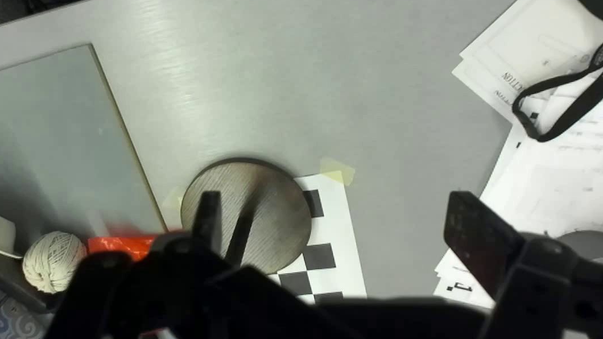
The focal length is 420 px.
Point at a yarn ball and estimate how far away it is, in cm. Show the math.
Location: (53, 256)
Endpoints: (36, 288), (67, 233)
Apparent span = √((67 - 36)² + (288 - 233)²) = 63 px
Real span ≈ 8.1 cm
Depth = focal length × real span / apparent span = 420 × 8.1 / 63 = 54.0 cm
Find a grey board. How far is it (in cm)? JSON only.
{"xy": [12, 137], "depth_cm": 55.0}
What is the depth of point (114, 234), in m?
0.588
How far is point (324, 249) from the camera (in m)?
0.543
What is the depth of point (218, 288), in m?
0.091
